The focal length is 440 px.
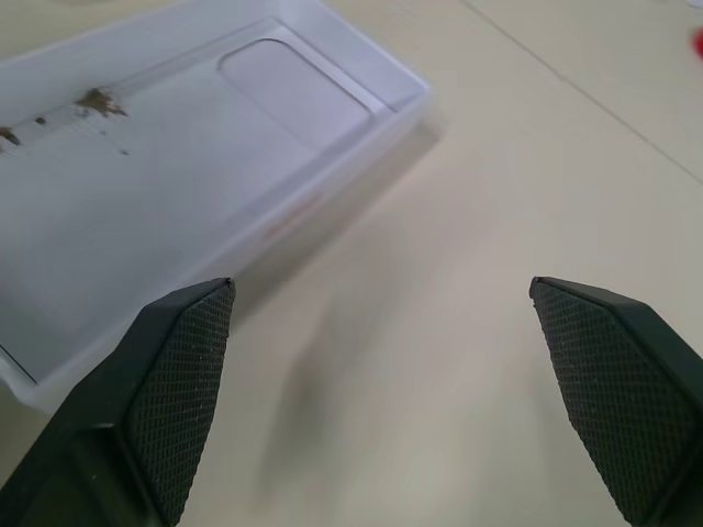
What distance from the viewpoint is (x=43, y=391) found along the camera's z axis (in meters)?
0.119

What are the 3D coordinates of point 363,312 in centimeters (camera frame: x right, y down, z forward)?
(0.6, 1.9, 16.4)

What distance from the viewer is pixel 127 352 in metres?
0.064

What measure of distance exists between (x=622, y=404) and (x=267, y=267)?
121 millimetres

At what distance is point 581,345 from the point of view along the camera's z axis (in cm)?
8.1

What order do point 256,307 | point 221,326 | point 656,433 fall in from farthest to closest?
point 256,307 > point 221,326 > point 656,433

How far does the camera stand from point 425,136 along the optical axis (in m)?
0.227

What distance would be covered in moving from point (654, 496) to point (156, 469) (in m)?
0.073

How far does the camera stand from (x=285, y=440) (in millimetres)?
133

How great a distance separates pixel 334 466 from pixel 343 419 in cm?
1.4

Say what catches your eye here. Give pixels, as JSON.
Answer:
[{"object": "lid", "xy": [166, 164]}]

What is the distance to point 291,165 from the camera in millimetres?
192

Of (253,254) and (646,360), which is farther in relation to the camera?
(253,254)

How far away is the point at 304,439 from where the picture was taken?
13.5 centimetres

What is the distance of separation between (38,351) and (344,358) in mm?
95

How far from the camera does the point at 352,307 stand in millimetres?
164

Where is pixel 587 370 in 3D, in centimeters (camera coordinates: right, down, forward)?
(4.4, 2.0, 7.9)
